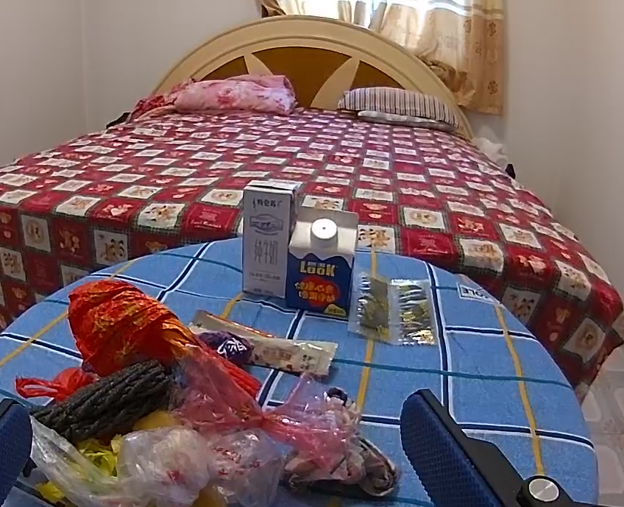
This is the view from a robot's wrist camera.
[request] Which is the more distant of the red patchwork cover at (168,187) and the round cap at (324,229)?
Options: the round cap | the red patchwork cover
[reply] the red patchwork cover
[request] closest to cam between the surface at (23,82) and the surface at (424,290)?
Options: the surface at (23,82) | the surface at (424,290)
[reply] the surface at (424,290)
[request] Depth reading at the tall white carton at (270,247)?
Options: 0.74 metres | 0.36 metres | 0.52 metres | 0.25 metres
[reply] 0.52 metres
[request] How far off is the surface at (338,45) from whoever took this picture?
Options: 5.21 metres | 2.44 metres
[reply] 2.44 metres
